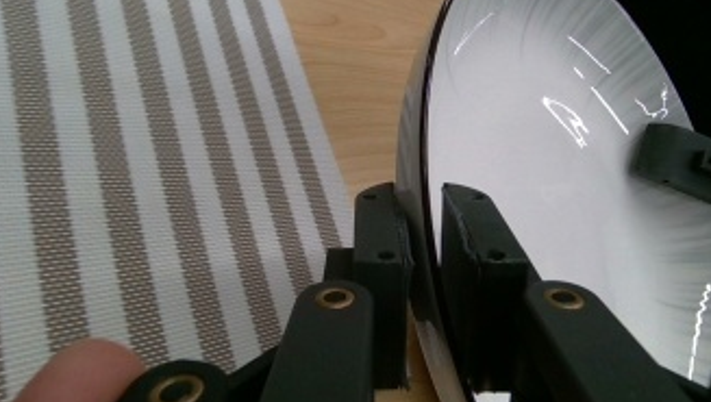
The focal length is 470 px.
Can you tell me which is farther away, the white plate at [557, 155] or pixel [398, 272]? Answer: white plate at [557, 155]
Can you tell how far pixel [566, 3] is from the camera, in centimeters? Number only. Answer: 18.5
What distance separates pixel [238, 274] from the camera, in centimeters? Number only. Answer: 19.8
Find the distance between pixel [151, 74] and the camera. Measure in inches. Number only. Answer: 8.5
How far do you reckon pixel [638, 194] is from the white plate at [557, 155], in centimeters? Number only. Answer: 4.8
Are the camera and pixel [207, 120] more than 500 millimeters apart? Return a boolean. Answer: False
